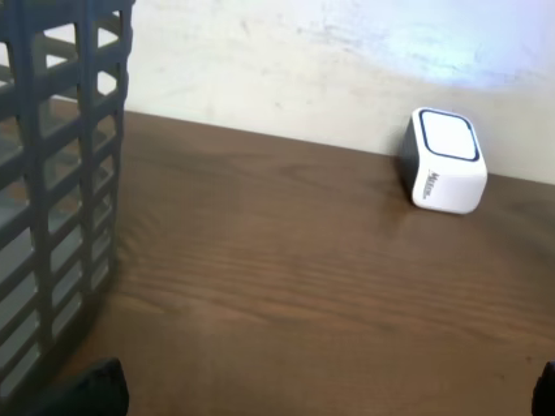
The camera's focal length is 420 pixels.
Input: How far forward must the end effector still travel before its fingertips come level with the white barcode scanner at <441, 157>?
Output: Still 41.3 centimetres.
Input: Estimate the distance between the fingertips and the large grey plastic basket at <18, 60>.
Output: I'd put it at 13.5 centimetres.
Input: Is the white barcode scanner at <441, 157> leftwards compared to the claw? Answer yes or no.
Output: no
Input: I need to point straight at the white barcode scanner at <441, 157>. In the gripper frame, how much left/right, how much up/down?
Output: Shift 12.9 centimetres right and 6.3 centimetres down.
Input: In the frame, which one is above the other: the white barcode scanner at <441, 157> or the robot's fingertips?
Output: In the frame, the white barcode scanner at <441, 157> is above the robot's fingertips.
